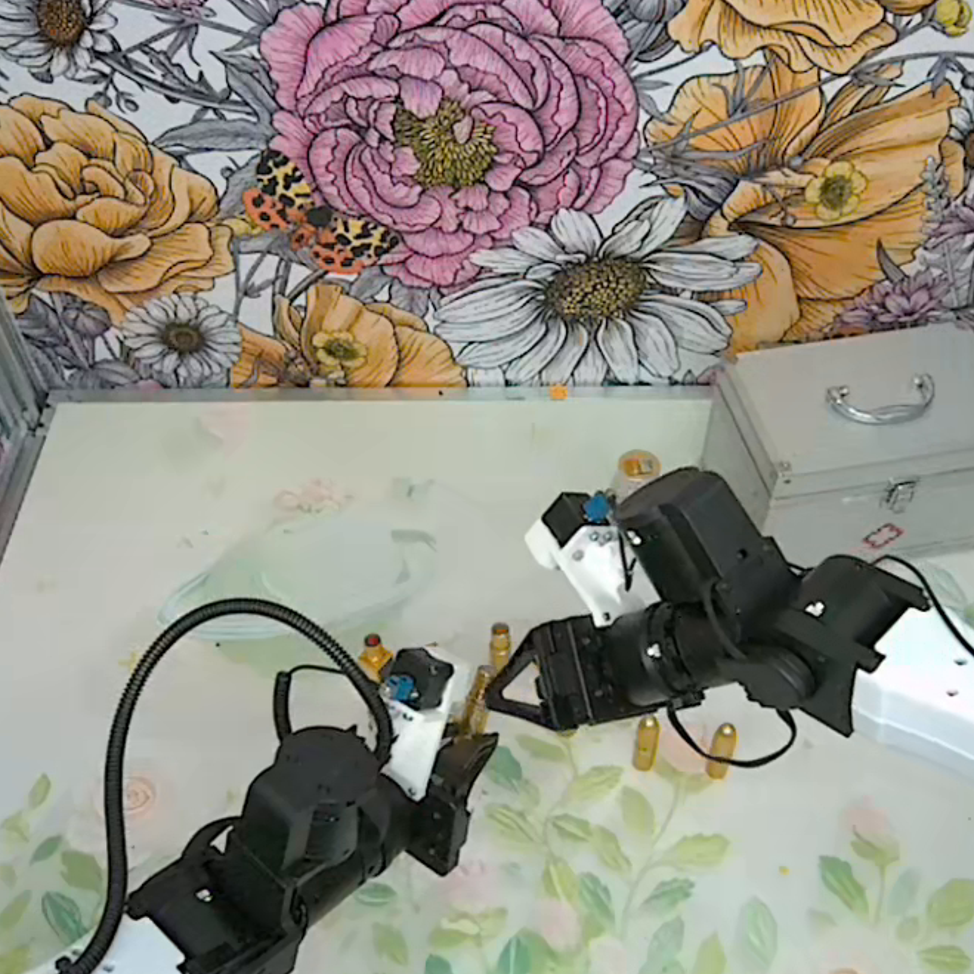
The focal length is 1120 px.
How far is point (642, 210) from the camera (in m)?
1.097
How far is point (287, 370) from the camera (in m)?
1.264
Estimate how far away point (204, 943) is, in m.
0.597
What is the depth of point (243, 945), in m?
0.605
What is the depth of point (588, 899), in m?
0.887
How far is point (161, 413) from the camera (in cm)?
125.0
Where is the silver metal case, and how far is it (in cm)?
(930, 430), 100.4 cm
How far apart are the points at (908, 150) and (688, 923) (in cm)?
71.6
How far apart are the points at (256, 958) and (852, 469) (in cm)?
64.5
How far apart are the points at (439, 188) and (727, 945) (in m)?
0.715
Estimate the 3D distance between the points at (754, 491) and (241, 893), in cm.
56.5
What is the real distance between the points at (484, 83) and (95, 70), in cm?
34.0
